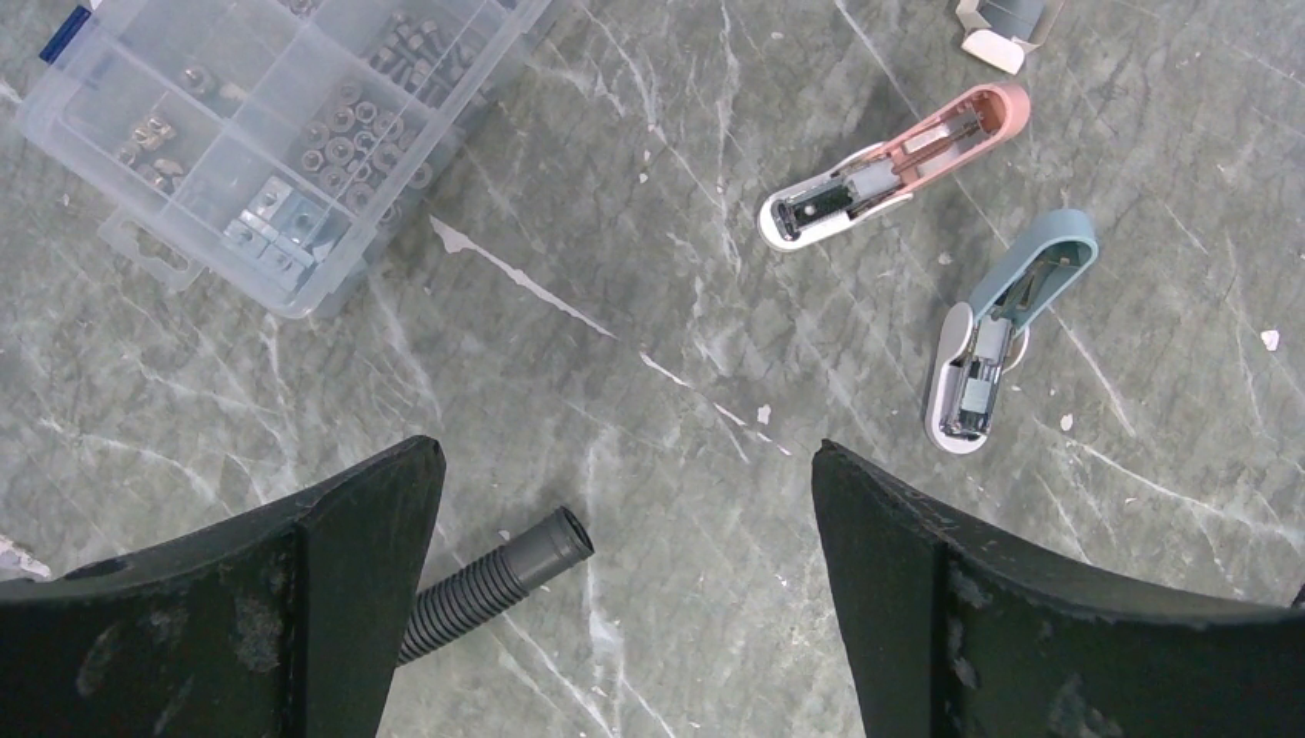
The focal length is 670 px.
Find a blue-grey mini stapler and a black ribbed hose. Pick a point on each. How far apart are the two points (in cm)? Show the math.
Blue-grey mini stapler: pixel (1048, 257), depth ≈ 25.2 cm
Black ribbed hose: pixel (496, 580), depth ≈ 27.3 cm
Offset in the image plane ≈ 25.2 cm
Depth offset = 27.3 - 25.2 = 2.1 cm
Distance = √(offset in the image plane² + depth offset²) = √(25.2² + 2.1²) = 25.3 cm
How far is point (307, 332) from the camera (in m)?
0.300
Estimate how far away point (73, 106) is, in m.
0.257
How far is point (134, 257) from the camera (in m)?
0.267
